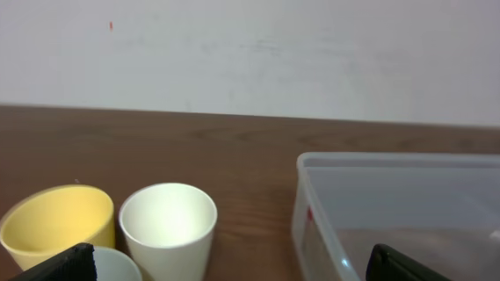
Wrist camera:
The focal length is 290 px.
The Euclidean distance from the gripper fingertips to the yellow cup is 22.1 centimetres.
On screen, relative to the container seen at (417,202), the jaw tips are lower.
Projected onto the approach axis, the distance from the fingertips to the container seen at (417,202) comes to 20.5 centimetres.
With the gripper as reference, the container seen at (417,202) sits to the right.
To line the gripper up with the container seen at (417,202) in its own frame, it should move 22.2 centimetres to the right and 12.0 centimetres down.
